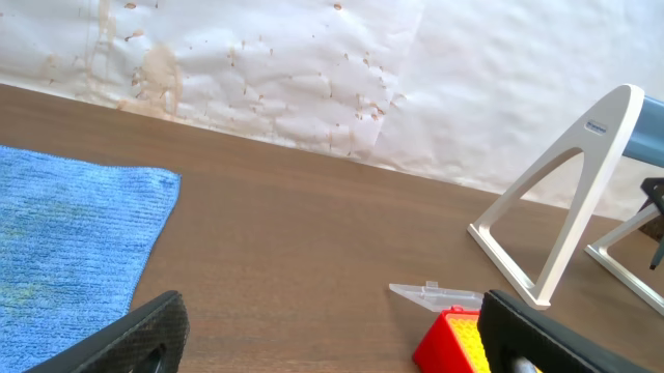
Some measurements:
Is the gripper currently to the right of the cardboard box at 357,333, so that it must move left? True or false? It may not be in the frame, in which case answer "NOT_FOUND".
NOT_FOUND
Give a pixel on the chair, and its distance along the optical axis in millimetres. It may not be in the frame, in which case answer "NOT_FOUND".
NOT_FOUND
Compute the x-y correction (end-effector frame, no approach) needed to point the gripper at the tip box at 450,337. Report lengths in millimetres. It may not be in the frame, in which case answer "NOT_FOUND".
Right: 98 mm / down: 166 mm
